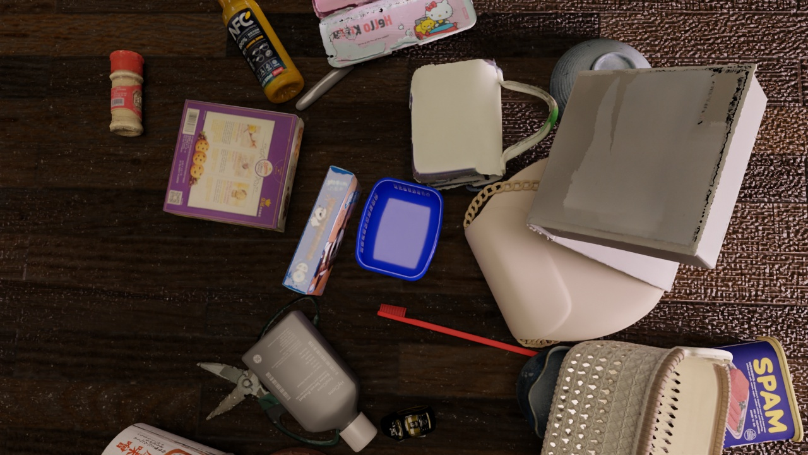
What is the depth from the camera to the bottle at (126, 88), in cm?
77.0
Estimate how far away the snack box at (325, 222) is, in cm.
70.5
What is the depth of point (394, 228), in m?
0.685
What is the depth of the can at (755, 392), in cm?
66.6
